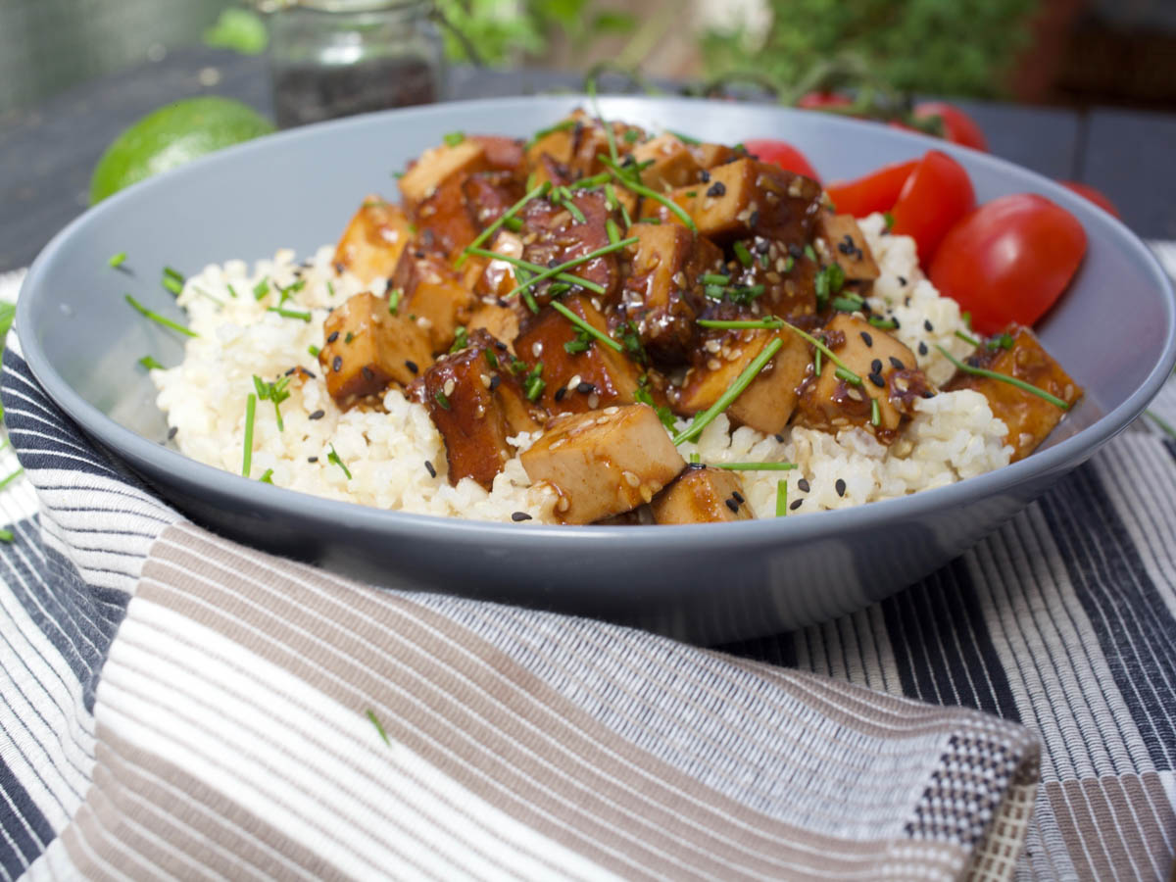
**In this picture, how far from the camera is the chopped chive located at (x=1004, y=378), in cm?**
28.4 cm

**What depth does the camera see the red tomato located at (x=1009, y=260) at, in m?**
0.313 m

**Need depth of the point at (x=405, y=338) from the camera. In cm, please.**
29.0 cm

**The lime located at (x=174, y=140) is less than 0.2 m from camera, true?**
no

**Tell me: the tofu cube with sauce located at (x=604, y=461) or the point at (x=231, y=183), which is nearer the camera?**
the tofu cube with sauce located at (x=604, y=461)

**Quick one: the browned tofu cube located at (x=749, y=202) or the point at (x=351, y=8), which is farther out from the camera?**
the point at (x=351, y=8)

